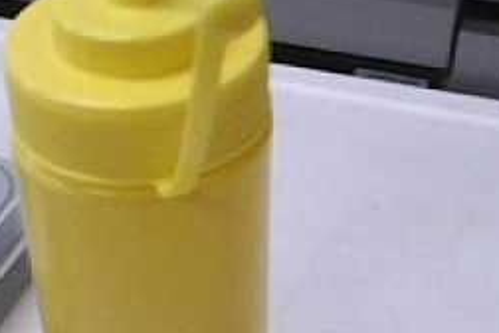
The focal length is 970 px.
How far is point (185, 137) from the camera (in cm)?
19.7
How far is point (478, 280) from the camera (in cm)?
39.0
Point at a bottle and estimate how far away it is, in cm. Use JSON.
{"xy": [137, 62], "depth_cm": 20.7}
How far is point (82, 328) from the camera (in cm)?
24.2
